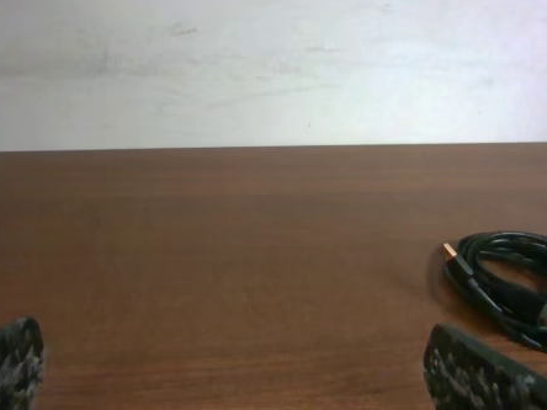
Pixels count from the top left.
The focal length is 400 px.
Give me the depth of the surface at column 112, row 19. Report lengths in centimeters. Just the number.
52
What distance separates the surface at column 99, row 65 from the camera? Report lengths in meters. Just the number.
0.54
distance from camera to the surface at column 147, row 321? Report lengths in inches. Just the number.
12
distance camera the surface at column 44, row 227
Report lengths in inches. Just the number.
17
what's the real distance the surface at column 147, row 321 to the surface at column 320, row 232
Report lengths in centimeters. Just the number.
20
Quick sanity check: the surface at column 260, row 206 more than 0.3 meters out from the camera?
Yes
